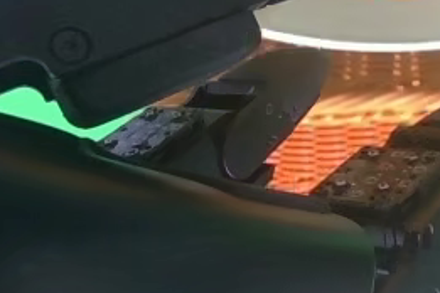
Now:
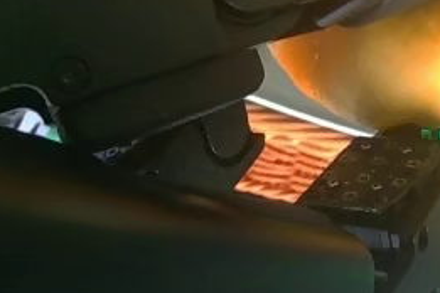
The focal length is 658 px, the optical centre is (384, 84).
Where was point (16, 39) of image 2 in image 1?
moved
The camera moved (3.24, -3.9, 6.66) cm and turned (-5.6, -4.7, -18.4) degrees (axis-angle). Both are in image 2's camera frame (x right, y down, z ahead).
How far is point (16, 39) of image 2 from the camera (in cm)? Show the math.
In image 1: it moved, so can't triangulate
Depth ≈ 8.7 cm
